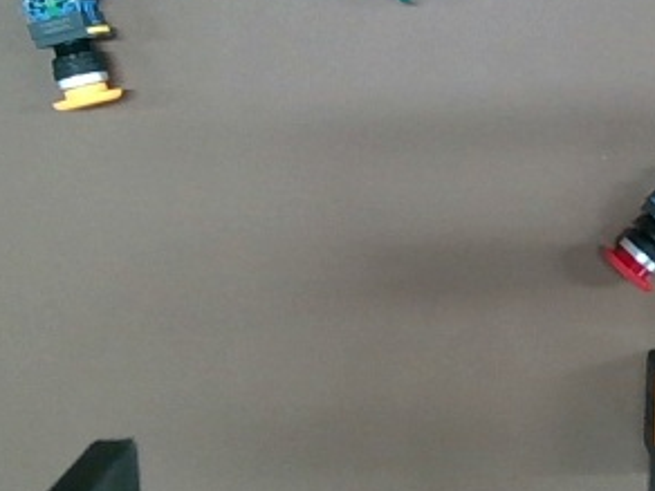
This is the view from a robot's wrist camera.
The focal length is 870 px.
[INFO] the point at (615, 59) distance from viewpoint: 494mm
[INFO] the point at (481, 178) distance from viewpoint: 529mm
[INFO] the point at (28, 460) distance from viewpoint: 637mm
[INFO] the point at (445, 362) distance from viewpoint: 571mm
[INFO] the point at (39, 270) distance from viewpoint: 592mm
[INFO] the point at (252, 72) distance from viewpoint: 531mm
